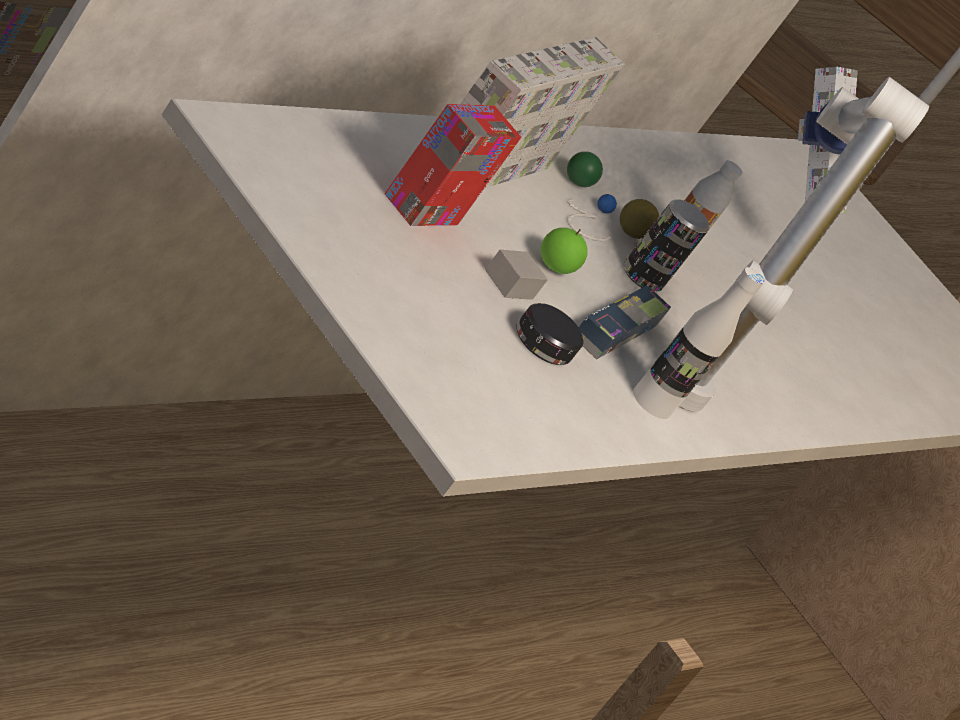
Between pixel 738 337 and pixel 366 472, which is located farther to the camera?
pixel 366 472

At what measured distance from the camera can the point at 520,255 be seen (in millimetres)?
3549

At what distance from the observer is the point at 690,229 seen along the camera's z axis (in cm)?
370.8

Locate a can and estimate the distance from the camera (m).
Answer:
(549, 334), 3.440 m

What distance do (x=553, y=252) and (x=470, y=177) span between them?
0.580 feet

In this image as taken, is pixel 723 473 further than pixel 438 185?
Yes

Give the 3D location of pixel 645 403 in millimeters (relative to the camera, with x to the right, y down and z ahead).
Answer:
(214, 56, 3508)

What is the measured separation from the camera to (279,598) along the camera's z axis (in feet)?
13.61

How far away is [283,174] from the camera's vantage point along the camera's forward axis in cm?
343.6

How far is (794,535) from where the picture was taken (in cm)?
500.0

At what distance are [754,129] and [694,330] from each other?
3.22m

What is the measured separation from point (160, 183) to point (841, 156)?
101.2 cm

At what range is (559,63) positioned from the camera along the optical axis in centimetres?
365.6

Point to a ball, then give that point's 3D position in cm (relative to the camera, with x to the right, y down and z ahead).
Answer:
[638, 217], at (22.4, -20.1, 383.0)

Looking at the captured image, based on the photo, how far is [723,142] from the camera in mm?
4311

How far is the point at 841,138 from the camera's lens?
3646 millimetres

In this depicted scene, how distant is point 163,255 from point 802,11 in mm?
3737

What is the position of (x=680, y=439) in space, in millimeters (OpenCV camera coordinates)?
(259, 103, 3506)

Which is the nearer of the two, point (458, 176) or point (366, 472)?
point (458, 176)
